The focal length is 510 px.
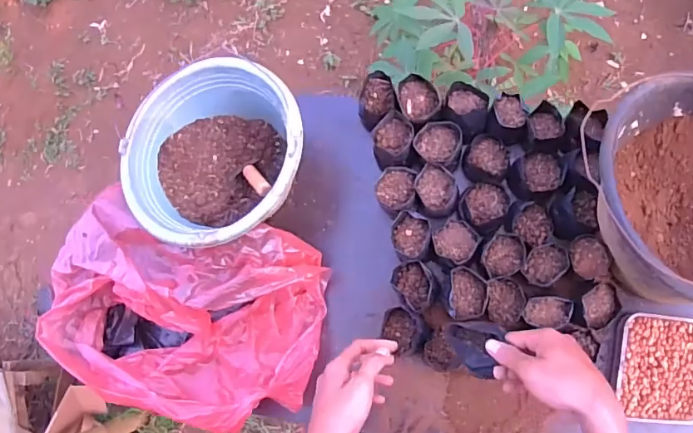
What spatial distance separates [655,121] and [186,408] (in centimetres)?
72.1

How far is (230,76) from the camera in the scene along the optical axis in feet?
2.182

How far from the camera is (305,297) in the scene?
715 millimetres

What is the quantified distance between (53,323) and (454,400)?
0.609m

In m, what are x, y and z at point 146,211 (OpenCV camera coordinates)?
(-0.268, -0.013, 0.650)

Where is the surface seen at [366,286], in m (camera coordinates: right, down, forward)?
(0.030, 0.105, 0.756)

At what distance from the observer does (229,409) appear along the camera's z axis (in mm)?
606

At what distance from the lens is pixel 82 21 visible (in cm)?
194.6

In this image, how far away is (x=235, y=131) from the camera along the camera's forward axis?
2.516ft

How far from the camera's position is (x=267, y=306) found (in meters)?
0.720

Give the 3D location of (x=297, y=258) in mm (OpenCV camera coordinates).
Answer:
(-66, 55, 680)

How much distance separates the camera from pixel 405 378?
2.233 feet

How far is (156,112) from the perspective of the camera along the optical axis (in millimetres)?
683

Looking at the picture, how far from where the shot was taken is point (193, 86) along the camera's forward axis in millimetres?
674

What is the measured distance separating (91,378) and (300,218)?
0.397m

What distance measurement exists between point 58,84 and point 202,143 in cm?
156.3
